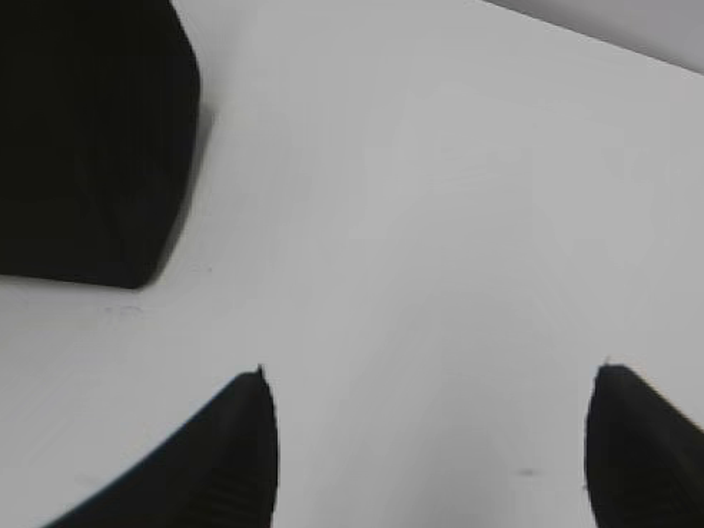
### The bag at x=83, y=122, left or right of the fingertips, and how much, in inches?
6.2 in to the left.

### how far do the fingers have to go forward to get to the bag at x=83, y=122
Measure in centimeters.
Approximately 22.8 cm.

